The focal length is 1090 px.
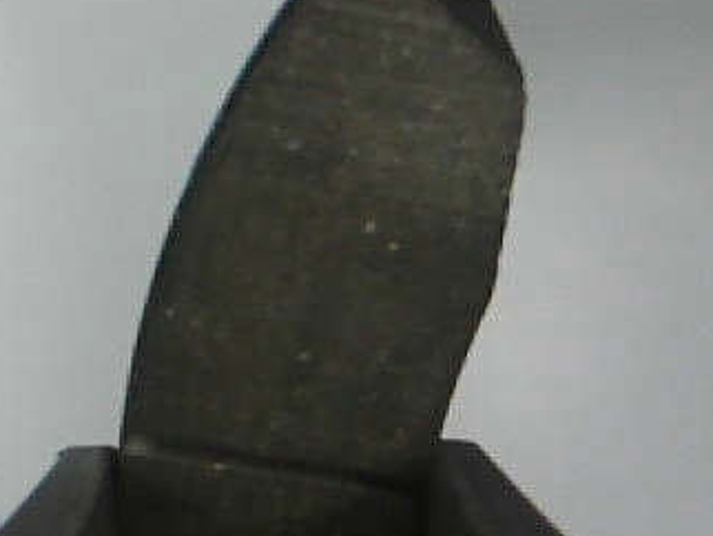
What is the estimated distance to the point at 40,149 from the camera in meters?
1.73

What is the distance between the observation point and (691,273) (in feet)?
5.27

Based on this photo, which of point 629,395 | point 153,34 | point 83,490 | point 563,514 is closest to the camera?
point 83,490

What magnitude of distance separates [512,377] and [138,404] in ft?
4.45

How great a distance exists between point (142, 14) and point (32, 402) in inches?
36.15

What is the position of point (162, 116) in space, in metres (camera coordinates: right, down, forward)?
(-0.323, -0.254, 1.802)

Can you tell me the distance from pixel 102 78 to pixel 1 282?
0.50 metres

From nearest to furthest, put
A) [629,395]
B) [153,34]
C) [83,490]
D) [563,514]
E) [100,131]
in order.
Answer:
[83,490]
[563,514]
[629,395]
[100,131]
[153,34]

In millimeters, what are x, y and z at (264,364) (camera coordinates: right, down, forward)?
(-10, 11, 121)

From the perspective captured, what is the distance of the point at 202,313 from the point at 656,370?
1415 mm

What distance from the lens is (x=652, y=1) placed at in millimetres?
2140

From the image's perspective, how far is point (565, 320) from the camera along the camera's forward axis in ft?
5.01

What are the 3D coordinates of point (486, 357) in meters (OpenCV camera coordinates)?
(0.170, 0.118, 1.467)

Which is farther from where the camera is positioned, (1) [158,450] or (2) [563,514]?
(2) [563,514]

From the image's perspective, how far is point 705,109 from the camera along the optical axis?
1.89 meters

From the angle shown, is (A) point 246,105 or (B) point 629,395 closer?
(A) point 246,105

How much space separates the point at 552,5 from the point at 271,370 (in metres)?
2.09

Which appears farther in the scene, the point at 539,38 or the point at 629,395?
the point at 539,38

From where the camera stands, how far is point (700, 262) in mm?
1622

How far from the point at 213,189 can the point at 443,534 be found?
0.04 meters

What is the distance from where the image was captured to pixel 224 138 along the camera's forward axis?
12.6 centimetres

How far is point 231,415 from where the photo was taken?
12.0cm

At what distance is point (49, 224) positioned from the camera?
5.269 feet
